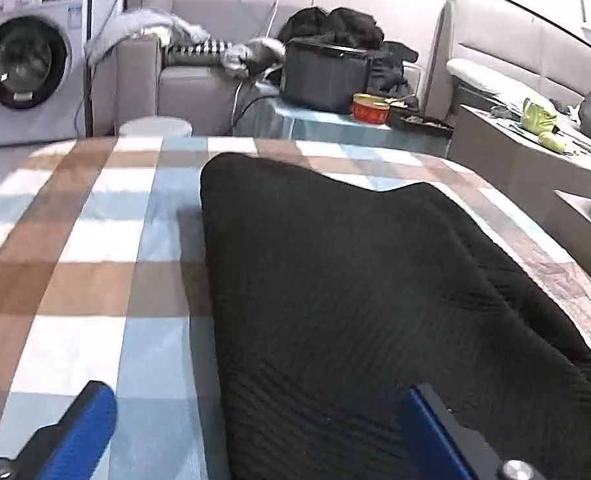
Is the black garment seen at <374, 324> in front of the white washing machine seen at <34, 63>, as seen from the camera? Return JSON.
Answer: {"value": true}
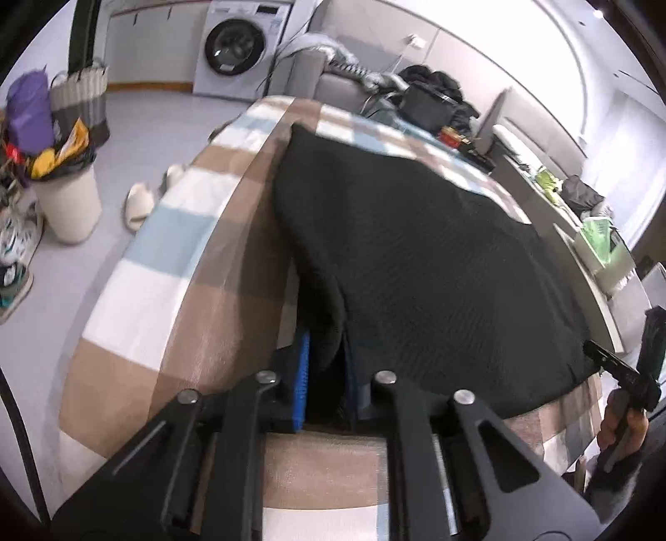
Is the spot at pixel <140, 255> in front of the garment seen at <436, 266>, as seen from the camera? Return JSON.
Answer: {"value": true}
